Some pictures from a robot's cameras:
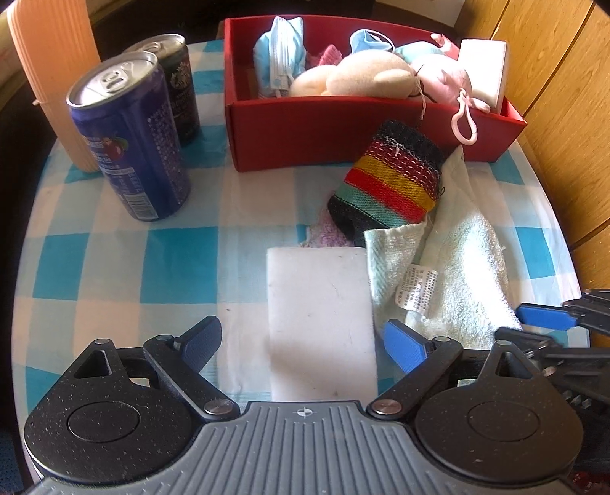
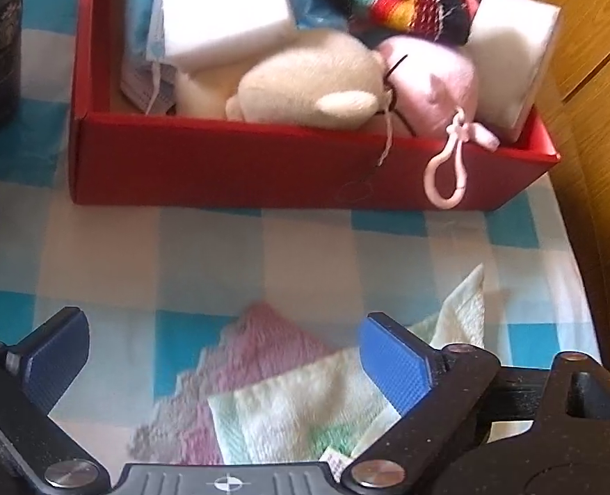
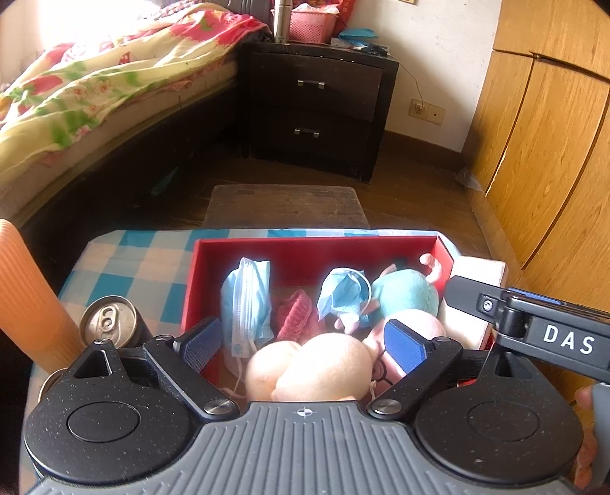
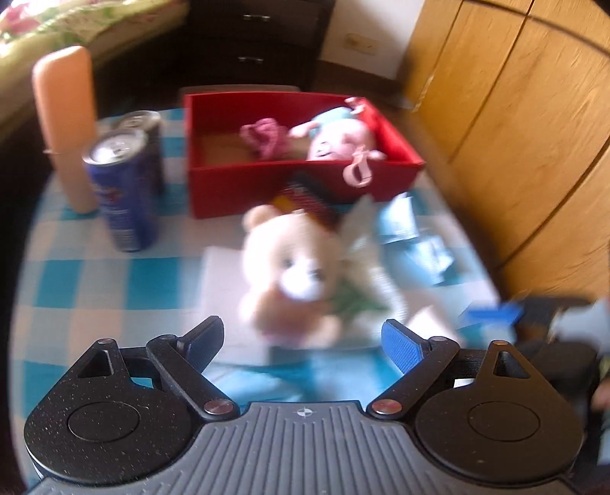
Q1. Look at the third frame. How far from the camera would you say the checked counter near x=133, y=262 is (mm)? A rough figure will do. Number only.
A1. 328

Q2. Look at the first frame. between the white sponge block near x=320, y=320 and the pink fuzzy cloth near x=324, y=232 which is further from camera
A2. pink fuzzy cloth

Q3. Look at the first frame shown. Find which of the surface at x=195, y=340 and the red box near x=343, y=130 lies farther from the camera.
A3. red box near x=343, y=130

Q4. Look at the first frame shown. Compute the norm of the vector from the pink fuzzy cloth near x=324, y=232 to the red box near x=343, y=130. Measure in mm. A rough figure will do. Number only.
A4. 76

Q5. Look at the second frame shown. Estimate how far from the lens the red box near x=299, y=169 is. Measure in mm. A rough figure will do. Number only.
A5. 242

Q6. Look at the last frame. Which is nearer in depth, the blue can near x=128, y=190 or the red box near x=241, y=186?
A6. blue can

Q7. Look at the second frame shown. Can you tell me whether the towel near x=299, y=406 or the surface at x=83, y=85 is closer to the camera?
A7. surface at x=83, y=85

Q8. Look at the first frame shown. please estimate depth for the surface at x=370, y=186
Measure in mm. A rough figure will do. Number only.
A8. 168

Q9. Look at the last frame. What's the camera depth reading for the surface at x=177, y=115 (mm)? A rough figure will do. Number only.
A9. 397

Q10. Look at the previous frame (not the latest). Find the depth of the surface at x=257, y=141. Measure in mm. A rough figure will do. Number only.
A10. 1019

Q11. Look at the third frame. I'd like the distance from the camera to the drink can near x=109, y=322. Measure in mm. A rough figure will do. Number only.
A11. 174

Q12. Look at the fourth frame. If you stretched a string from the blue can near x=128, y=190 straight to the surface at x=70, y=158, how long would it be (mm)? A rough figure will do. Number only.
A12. 94

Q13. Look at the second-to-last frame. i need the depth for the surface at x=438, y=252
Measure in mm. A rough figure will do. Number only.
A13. 312

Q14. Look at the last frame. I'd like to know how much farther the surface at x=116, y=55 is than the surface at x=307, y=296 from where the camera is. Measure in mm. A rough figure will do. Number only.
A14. 276

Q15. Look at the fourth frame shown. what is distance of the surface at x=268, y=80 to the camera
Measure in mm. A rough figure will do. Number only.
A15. 985

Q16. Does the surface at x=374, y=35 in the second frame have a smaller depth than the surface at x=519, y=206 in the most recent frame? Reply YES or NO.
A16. YES

